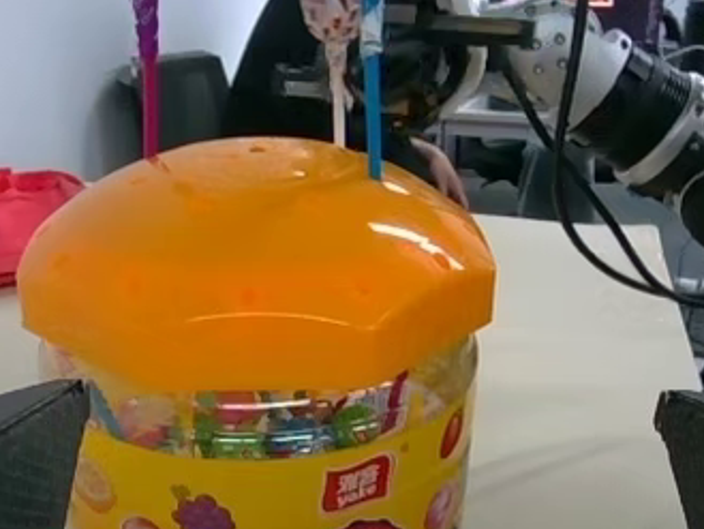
> What is the depth value of the jar at pixel x=259, y=487 (m)?
The camera is 0.206 meters from the jar at pixel x=259, y=487.
> Tell me how far into the scene the spot at x=613, y=95 sits, measured from the camera. I need it in m.
It's about 0.440 meters away.
> Does the spot at x=488, y=73 lie farther from the camera than the spot at x=431, y=313?
yes
> I need to know: is the spot at x=480, y=273 over 0.14 meters from the camera?
yes
> I'm trying to tell which is farther from the camera, the spot at x=259, y=309 or the spot at x=572, y=82.
Farther: the spot at x=572, y=82
